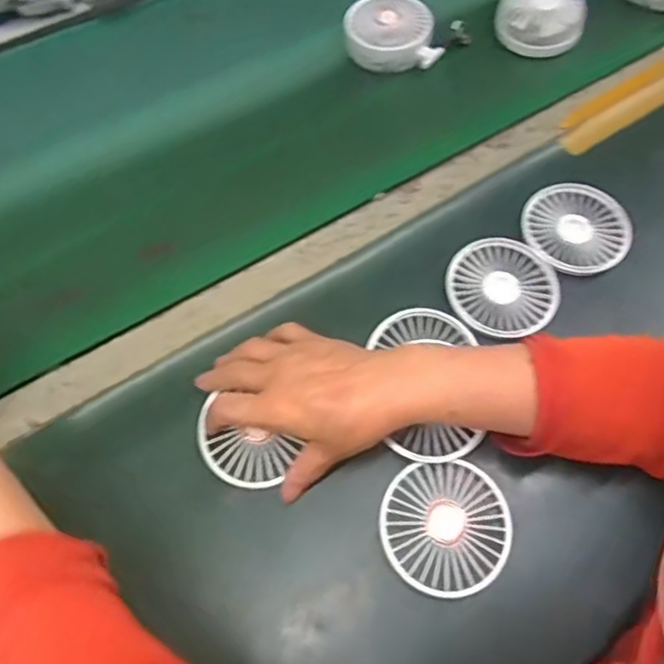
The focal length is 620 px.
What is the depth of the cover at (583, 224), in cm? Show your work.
Edges: (520, 230), (633, 231)
Real span ≈ 10.0 cm
Span in the image = √((633 - 520)² + (231 - 230)²) = 113 px
Depth = focal length × real span / span in the image = 620 × 10.0 / 113 = 54.9 cm
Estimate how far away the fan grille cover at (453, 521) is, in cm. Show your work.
Edges: (448, 461), (448, 600)
Real span ≈ 9.6 cm
Span in the image = 600 - 461 = 139 px
Depth = focal length × real span / span in the image = 620 × 9.6 / 139 = 42.8 cm
